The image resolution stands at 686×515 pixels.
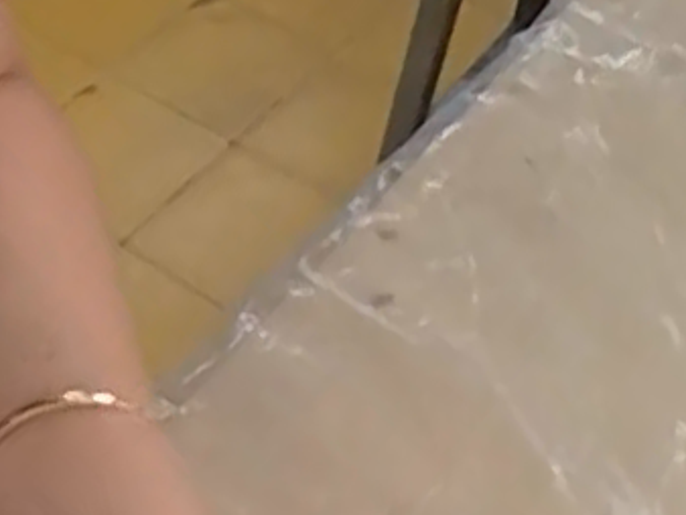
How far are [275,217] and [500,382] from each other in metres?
0.956

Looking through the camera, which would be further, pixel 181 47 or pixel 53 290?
pixel 181 47

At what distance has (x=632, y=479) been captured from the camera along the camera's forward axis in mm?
386

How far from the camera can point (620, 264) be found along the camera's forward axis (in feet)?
1.461

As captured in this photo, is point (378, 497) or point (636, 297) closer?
point (378, 497)

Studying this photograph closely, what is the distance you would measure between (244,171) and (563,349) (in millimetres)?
1011

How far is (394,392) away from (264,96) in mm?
1162

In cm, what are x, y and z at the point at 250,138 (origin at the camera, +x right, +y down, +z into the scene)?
(-10.9, -13.9, 151.6)

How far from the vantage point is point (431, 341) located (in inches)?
16.35

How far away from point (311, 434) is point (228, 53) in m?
1.246

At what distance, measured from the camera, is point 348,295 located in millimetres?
429

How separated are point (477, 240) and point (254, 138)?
108.2 centimetres

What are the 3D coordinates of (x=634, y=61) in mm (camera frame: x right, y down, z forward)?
(112, -75, 494)

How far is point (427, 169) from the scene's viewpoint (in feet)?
1.552

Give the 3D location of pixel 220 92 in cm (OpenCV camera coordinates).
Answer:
(-14.8, -19.9, 155.7)

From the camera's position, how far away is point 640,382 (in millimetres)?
413

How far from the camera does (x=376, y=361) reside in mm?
411

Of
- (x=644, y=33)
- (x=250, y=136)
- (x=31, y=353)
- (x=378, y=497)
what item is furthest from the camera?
(x=250, y=136)

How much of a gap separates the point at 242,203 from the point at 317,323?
965mm

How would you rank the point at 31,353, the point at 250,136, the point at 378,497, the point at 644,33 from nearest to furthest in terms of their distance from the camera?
the point at 31,353, the point at 378,497, the point at 644,33, the point at 250,136

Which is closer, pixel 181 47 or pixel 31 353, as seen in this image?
pixel 31 353

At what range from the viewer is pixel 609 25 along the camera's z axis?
517mm

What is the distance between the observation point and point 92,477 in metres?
0.286
